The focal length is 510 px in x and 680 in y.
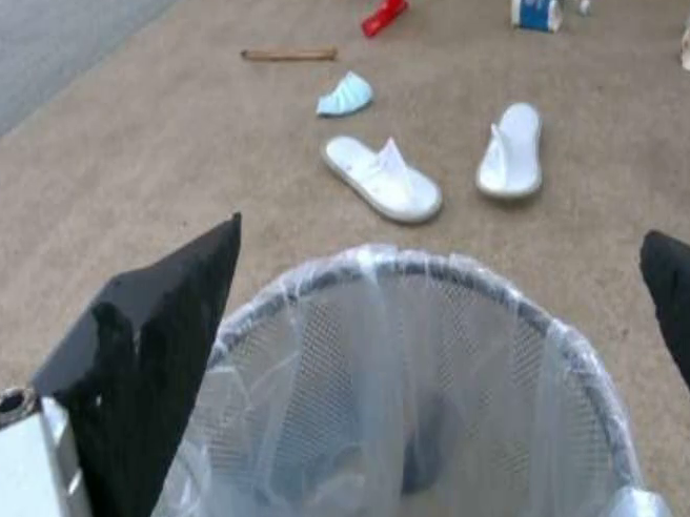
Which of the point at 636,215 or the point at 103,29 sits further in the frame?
the point at 103,29

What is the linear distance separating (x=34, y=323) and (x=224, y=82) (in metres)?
0.645

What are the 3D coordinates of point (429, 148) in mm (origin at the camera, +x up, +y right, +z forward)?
(153, 162, 943)

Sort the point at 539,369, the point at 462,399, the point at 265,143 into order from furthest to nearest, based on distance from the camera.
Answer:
the point at 265,143 → the point at 462,399 → the point at 539,369

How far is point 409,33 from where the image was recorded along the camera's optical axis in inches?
53.12

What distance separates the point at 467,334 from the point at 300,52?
1.072m

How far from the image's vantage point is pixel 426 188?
2.691ft

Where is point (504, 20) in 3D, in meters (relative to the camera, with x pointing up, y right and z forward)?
(0.485, 0.437, 1.339)

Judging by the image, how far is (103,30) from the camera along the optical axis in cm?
163.3

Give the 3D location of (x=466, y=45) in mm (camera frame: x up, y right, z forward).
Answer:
(402, 310, 1255)

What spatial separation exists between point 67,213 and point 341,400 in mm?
771

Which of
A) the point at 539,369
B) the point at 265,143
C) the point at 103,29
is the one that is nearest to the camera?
the point at 539,369

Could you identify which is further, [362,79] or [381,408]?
[362,79]

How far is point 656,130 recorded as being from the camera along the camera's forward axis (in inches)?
35.15

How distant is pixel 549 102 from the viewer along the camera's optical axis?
100.8cm

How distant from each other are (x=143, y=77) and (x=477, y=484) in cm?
123.1

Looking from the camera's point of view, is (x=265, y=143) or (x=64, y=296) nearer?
(x=64, y=296)

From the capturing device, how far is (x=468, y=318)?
32.8 cm

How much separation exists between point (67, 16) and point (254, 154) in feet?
3.753

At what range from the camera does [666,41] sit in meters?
1.148

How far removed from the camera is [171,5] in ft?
5.682

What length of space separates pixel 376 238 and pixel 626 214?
15.33 inches

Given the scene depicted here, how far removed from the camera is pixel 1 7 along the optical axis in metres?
1.916
